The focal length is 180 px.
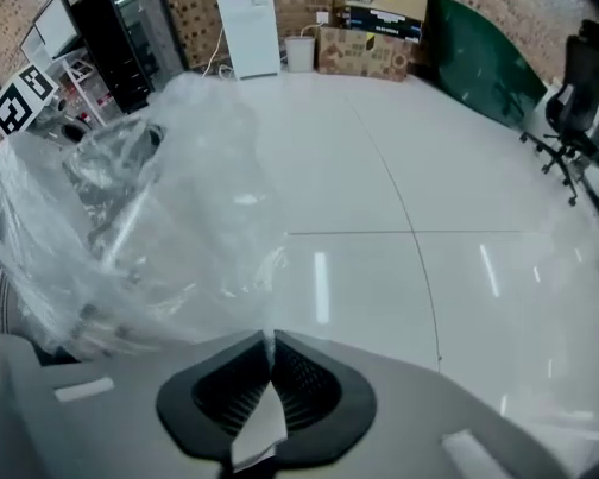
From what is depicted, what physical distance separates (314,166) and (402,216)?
264 mm

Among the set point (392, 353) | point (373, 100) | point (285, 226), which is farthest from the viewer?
point (373, 100)

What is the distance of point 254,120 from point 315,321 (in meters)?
0.72

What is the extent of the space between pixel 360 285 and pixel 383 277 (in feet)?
0.17

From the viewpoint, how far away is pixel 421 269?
0.35m

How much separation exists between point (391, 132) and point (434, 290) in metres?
0.57

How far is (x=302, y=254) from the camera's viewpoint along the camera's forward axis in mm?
366

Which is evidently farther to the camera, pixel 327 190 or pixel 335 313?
pixel 327 190

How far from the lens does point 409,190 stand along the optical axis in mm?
456

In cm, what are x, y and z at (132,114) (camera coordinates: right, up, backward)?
(-125.7, 100.7, -86.6)

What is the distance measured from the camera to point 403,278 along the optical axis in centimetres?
34.6

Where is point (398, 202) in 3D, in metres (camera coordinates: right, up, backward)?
(0.255, 0.094, -0.435)

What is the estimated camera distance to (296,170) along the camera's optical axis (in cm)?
48.0

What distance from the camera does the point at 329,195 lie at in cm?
44.0

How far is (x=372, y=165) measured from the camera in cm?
49.6

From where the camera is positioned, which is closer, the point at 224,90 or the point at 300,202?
the point at 300,202

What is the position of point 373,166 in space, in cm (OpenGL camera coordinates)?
(21.9, 20.9, -49.5)

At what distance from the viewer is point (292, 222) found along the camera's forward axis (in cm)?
40.3

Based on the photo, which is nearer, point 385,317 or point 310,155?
point 385,317

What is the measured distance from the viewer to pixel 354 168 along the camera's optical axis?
0.49m

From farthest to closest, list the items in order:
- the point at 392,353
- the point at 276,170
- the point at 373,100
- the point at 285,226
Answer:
1. the point at 373,100
2. the point at 276,170
3. the point at 285,226
4. the point at 392,353

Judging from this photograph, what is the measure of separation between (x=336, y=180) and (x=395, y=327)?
1.203ft

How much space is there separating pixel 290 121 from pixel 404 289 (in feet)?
2.14
